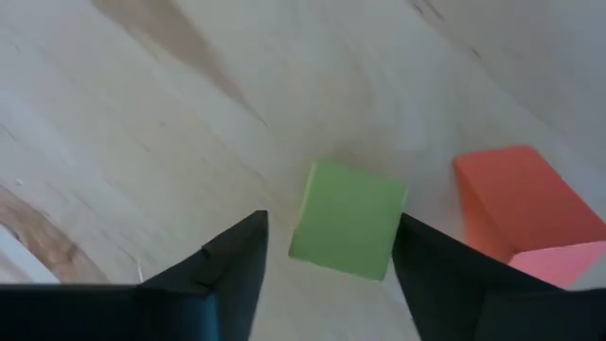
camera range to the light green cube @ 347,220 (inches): 3.6
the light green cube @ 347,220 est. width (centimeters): 2.9
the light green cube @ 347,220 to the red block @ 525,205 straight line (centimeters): 5.9
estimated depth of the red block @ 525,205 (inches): 3.9
